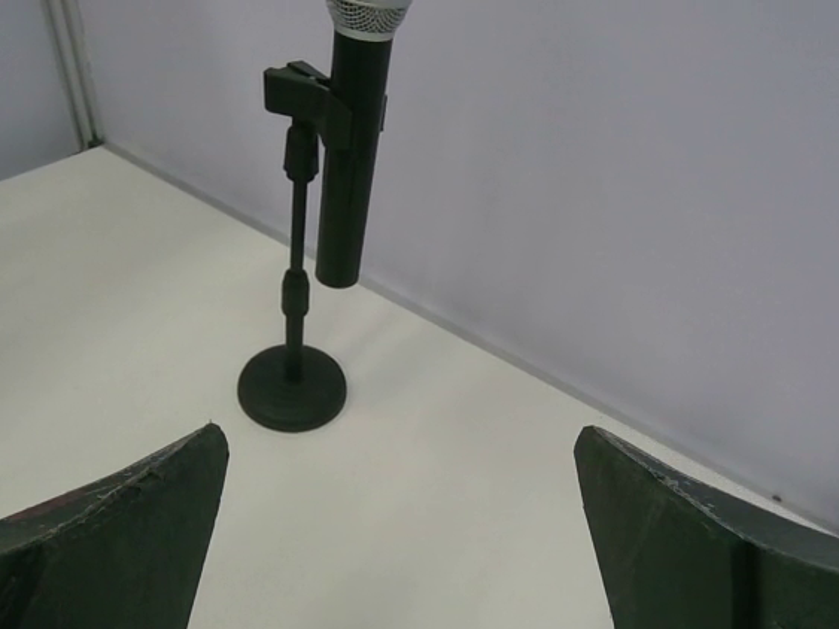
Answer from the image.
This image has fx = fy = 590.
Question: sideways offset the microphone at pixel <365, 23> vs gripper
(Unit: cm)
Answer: 2.4 centimeters to the left.

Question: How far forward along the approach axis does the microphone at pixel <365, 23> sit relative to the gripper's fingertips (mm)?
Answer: 274 millimeters.

